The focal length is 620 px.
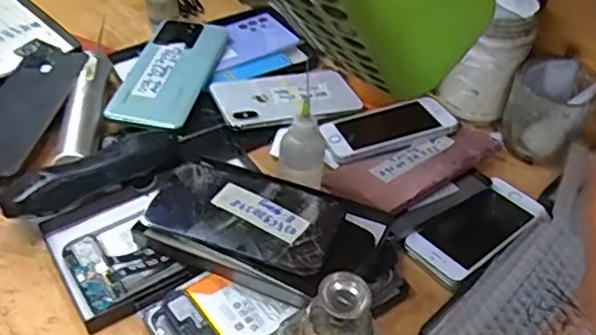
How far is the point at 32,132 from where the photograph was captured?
0.53m

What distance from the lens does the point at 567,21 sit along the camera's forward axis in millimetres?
531

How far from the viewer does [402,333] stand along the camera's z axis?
444 mm

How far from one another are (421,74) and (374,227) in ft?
0.78

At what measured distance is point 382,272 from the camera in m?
0.46

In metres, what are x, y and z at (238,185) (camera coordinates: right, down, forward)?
(-0.045, 0.014, 0.476)

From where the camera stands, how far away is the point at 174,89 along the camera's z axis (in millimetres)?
580

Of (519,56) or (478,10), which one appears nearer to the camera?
(478,10)

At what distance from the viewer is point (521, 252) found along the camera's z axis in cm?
46.8

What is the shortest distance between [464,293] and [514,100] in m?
0.19

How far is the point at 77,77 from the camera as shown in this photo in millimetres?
569

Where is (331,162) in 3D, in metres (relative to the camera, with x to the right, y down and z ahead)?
(0.031, -0.005, 0.554)

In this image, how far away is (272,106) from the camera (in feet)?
1.89

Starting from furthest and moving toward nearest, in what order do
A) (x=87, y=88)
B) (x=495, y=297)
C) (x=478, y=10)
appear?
(x=87, y=88) → (x=495, y=297) → (x=478, y=10)

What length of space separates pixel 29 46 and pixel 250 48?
223 millimetres

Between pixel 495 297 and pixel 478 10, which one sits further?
pixel 495 297

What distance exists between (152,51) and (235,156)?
0.15 m

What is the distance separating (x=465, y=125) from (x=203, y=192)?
10.26 inches

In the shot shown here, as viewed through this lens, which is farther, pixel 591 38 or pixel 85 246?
pixel 591 38

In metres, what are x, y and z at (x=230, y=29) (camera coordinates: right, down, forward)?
(-0.072, -0.147, 0.658)

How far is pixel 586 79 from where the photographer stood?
536mm

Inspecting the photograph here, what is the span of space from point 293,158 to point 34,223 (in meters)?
0.21

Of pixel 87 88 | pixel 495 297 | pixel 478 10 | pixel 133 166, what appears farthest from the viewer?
pixel 87 88
